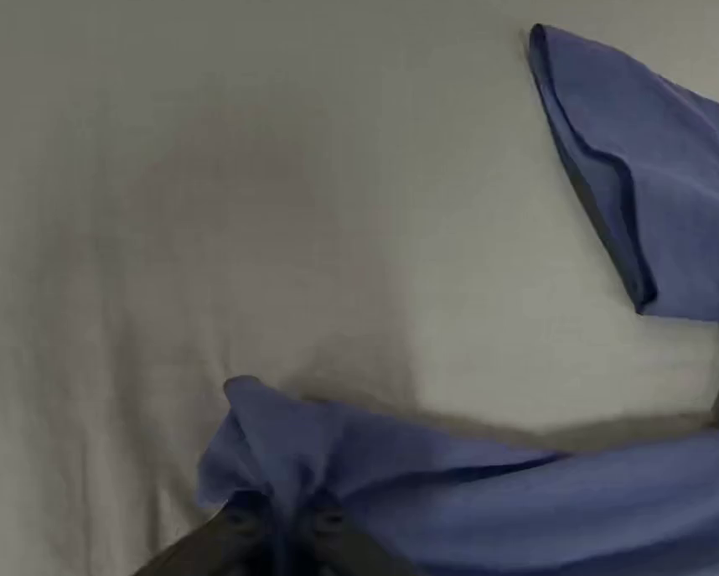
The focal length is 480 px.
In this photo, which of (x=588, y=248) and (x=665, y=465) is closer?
(x=665, y=465)

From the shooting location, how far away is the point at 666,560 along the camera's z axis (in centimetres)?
13.3

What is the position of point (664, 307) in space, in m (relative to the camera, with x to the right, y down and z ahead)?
(0.119, 0.007, 0.162)

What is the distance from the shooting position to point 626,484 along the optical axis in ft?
0.443

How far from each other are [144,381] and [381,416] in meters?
0.065

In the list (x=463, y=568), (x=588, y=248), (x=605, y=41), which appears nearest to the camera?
(x=463, y=568)

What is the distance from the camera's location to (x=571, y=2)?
0.241 metres

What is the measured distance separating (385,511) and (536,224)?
0.111 m

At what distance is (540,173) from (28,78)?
0.199 metres

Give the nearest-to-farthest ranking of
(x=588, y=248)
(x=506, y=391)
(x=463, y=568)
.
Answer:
(x=463, y=568), (x=506, y=391), (x=588, y=248)

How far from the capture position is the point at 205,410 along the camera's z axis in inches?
4.67

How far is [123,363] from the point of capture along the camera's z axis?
4.61 inches

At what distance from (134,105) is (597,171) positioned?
173 millimetres

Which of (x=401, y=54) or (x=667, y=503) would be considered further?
(x=401, y=54)

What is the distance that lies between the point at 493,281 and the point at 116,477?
0.420 feet

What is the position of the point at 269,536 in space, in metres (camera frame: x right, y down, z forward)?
(-0.017, 0.052, 0.089)

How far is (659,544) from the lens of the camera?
13.6cm

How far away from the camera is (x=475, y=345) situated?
145 millimetres

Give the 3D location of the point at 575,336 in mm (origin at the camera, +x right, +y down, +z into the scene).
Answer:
(75, 16, 155)

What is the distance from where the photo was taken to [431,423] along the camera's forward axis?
13.3 cm

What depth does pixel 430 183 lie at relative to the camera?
0.528 feet

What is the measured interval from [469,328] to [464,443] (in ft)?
0.121

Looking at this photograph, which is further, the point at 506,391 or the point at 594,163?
the point at 594,163
